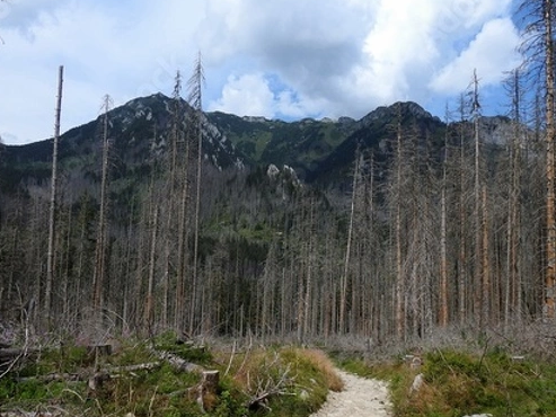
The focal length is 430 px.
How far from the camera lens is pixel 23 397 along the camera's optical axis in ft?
22.3

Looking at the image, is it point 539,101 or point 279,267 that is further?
point 279,267

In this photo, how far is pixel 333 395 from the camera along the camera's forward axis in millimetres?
11804

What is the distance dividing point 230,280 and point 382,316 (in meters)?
45.6

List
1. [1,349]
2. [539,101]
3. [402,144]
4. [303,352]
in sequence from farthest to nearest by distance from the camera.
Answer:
[402,144]
[539,101]
[303,352]
[1,349]

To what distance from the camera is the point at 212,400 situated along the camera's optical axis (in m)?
7.55

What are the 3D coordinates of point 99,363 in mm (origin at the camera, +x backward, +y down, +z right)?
(-8467, 3009, -3445)

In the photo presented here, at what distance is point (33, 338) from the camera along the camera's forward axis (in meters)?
8.75

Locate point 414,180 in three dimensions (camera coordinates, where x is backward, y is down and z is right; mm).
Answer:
(-22740, -1464, 7264)

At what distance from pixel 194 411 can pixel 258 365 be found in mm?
2932

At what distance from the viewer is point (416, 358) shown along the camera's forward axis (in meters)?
13.2

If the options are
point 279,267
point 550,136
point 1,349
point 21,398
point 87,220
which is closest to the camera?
point 21,398

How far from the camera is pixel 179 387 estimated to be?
8.20m

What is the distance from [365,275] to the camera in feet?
149

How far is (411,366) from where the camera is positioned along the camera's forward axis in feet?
42.1

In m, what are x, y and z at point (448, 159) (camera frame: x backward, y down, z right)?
(-29.58, -3.39, 11.81)

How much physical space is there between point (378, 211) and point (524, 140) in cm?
1205

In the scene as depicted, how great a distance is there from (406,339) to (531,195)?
14.2 meters

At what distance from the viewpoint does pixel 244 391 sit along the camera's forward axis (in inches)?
331

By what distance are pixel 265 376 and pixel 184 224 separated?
15.3 metres

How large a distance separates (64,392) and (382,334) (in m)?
25.4

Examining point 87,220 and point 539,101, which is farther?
point 87,220

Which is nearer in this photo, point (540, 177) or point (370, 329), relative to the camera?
point (540, 177)
